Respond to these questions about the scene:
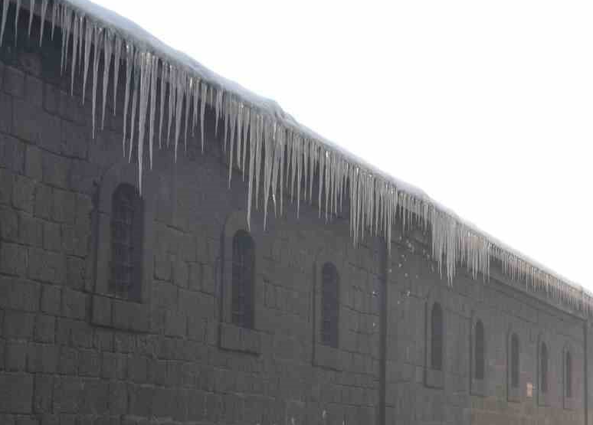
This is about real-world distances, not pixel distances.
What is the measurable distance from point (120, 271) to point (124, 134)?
1315 mm

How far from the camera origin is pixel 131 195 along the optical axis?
37.1 ft

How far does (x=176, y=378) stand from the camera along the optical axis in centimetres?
1159

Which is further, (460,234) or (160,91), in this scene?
(460,234)

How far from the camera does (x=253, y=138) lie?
503 inches

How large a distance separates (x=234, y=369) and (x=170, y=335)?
139 centimetres

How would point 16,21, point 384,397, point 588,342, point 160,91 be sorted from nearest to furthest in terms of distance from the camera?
point 16,21 < point 160,91 < point 384,397 < point 588,342

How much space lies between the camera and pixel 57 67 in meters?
10.3

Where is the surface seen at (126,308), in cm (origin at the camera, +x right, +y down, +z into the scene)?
(-158, 91, 1085)

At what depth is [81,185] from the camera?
1050 centimetres

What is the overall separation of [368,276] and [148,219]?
5781 millimetres

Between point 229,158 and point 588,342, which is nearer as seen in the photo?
point 229,158

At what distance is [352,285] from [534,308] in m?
9.95

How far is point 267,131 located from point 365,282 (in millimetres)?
4159

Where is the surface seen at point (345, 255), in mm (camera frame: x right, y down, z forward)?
(681, 591, 15796)

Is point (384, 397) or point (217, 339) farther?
point (384, 397)

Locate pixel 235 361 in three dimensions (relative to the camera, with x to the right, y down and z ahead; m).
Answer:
(-0.67, 1.65, 12.75)

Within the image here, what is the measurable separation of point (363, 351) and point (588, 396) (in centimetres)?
1444

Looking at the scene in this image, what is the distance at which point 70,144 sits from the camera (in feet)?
34.2

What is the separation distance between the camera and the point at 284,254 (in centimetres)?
1412

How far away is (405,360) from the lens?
57.1 ft

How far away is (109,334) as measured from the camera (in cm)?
1063

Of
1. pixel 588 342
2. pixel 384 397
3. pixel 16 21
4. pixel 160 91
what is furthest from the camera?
pixel 588 342
